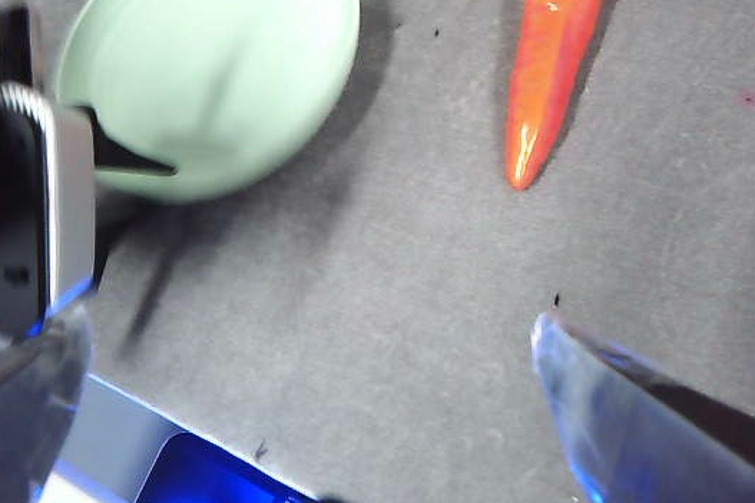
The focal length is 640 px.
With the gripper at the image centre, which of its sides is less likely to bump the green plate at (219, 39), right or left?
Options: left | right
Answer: right
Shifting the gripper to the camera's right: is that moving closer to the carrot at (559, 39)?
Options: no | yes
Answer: yes
